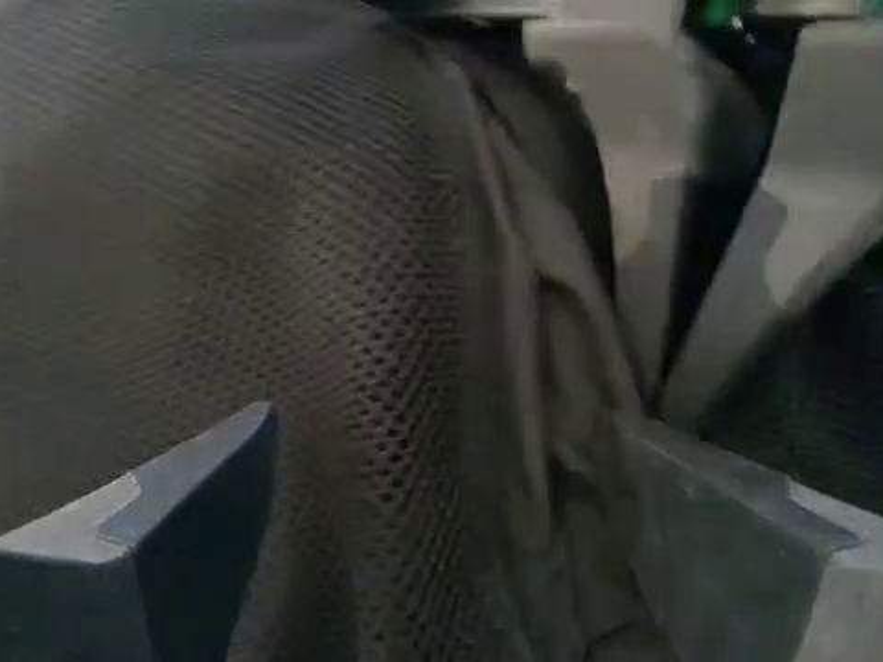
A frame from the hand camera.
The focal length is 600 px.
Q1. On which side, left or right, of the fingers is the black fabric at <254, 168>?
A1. left

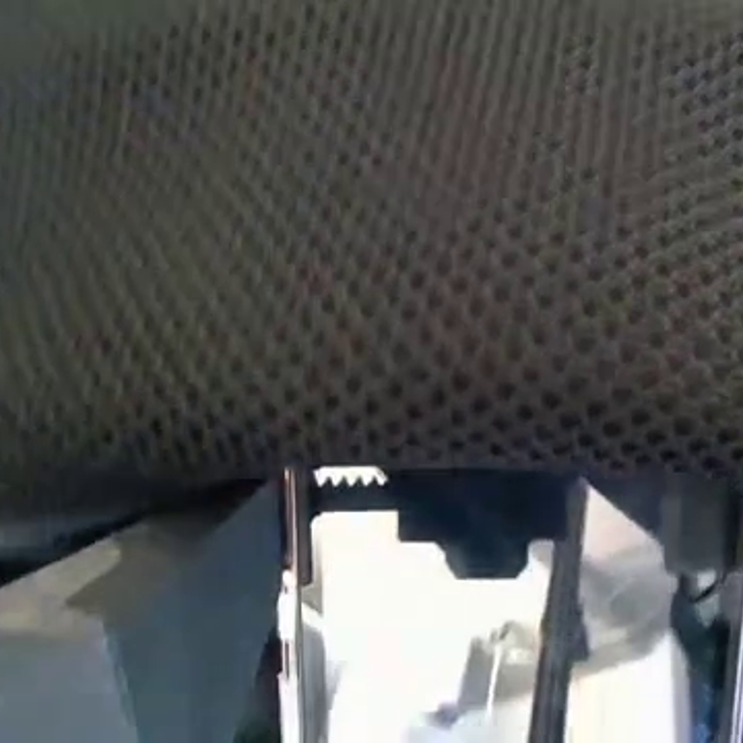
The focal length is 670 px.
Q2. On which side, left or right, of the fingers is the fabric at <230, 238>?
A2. left

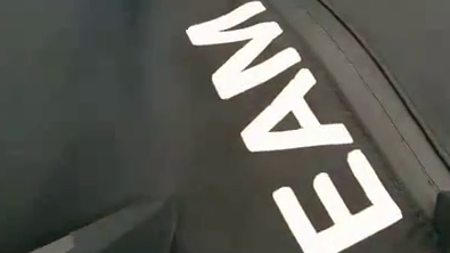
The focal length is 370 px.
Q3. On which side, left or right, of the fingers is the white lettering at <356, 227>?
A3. right

